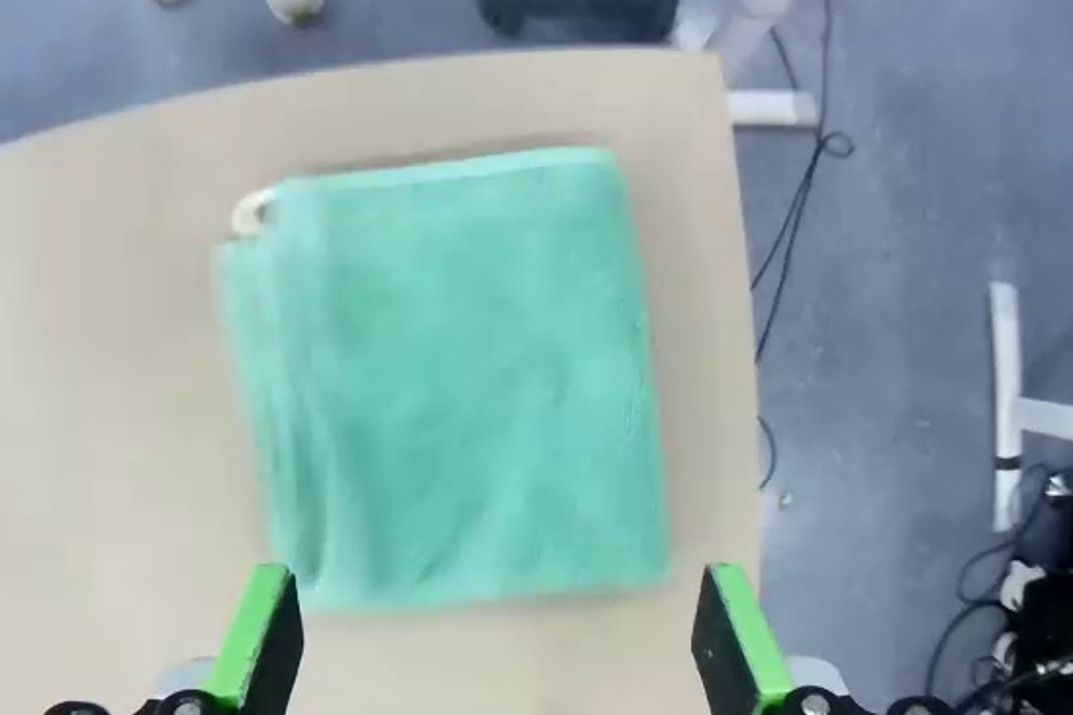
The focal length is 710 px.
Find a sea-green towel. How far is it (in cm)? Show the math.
Position in the image: (439, 335)
Endpoints: (417, 167), (465, 599)
Size in pixels = sqrt((465 - 417)^2 + (599 - 167)^2) = 435 px
Actual size: about 17.9 cm
Depth = focal length * actual size / size in pixels = 710 * 17.9 / 435 = 29.2 cm
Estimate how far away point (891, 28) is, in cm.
110.2
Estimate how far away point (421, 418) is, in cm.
27.7
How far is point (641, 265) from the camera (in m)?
0.300
